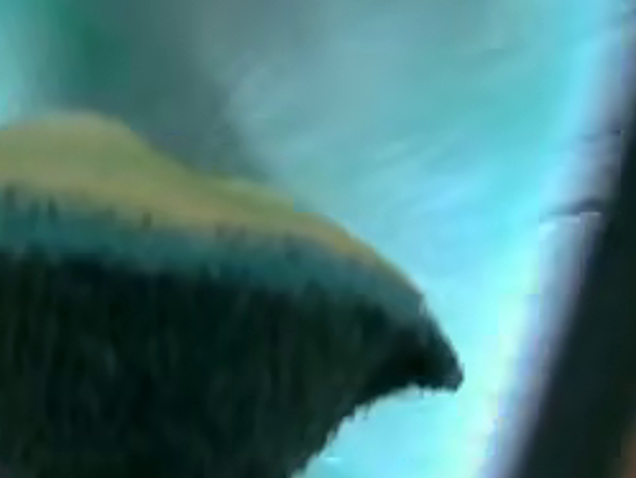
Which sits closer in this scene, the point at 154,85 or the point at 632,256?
the point at 154,85

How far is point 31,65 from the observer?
15.6 centimetres

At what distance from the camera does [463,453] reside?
0.611ft

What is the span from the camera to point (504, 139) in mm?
178

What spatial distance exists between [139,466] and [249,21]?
113 millimetres

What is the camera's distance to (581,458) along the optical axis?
0.641 feet

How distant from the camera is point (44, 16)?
155 mm

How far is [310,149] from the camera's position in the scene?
17.0 centimetres

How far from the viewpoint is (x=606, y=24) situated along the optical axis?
18.0 cm

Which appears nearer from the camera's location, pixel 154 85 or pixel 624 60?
pixel 154 85

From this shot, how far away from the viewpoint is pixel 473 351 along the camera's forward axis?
0.604ft

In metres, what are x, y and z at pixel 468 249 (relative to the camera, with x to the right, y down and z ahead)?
(0.029, 0.002, 0.180)

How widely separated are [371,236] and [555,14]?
5.6 cm

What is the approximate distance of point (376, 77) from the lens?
6.73 inches

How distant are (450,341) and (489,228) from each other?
2.5 cm

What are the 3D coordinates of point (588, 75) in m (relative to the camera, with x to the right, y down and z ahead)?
(0.052, -0.032, 0.180)

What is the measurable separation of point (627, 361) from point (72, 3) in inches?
5.45

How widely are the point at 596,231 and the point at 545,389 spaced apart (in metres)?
0.035

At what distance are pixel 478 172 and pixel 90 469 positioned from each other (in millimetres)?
125

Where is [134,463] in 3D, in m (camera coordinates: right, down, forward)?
(-0.016, 0.019, 0.069)
